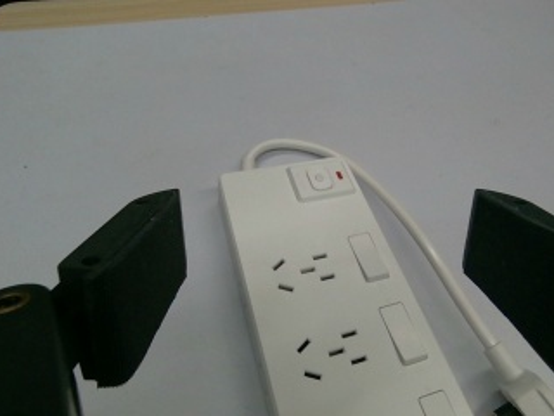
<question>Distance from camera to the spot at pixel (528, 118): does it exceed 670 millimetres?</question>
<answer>Nope</answer>
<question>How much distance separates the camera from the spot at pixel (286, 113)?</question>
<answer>~30.7 centimetres</answer>
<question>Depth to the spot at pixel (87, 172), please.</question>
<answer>~25.9 centimetres</answer>
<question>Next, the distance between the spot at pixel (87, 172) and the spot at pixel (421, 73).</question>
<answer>~30.4 centimetres</answer>
